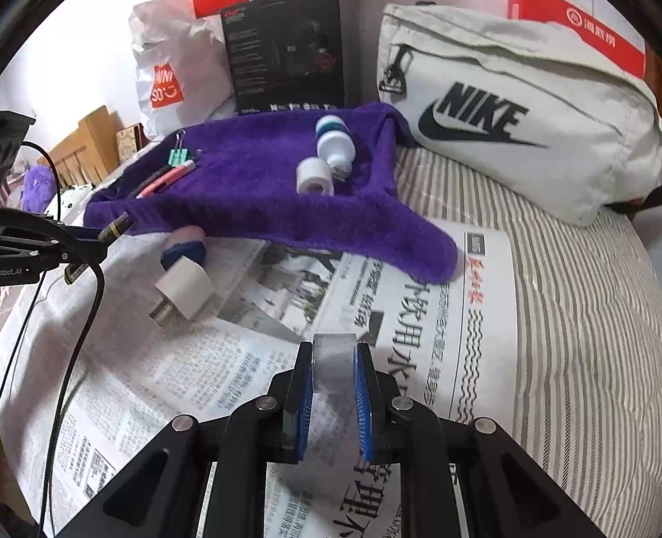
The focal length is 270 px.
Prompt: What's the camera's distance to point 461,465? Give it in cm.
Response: Estimated at 5.8 cm.

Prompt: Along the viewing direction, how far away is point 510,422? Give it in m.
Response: It's about 0.096 m away.

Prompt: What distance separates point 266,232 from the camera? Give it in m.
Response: Roughly 0.186 m.

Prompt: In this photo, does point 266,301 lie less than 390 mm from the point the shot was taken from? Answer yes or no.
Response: Yes

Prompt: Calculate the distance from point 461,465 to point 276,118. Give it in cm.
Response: Approximately 38.1 cm.

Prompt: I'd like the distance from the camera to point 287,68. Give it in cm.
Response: That's 34.6 cm.

